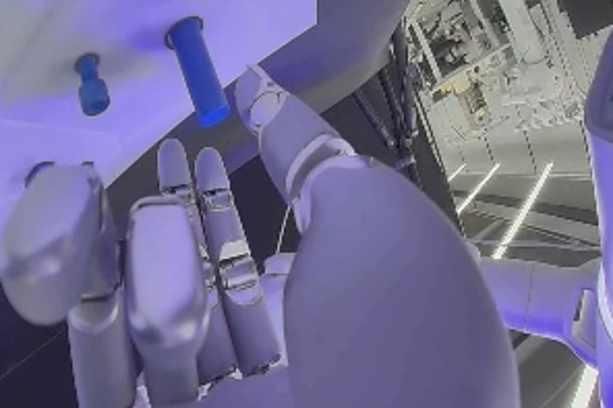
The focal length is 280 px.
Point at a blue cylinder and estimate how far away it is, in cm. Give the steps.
Position in the image: (185, 36)
Edges: (180, 21), (214, 126)
Span in the image = √((214 − 180)² + (126 − 21)²) = 110 px
Actual span ≈ 4.6 cm
Distance from the camera = focal length × actual span / span in the image = 280 × 4.6 / 110 = 11.7 cm
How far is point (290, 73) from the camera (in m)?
0.30
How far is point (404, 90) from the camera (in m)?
0.61
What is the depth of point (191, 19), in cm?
12.2
